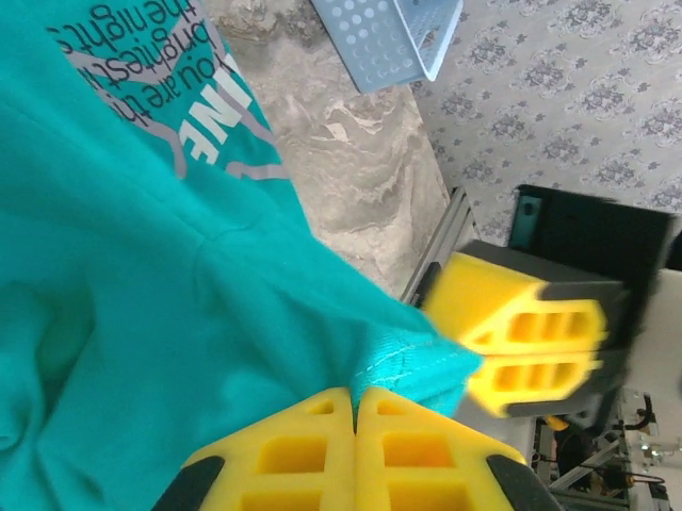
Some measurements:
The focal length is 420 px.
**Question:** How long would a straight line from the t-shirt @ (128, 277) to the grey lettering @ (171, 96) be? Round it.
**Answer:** approximately 6 inches

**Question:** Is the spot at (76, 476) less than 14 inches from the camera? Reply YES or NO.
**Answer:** YES

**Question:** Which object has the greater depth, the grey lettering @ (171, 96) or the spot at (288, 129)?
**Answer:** the spot at (288, 129)

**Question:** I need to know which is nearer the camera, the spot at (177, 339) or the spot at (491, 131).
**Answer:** the spot at (177, 339)

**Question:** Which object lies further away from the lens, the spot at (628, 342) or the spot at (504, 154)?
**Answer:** the spot at (504, 154)

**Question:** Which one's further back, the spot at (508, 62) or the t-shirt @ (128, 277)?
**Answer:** the spot at (508, 62)

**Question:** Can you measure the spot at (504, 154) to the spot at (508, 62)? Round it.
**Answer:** approximately 6 inches

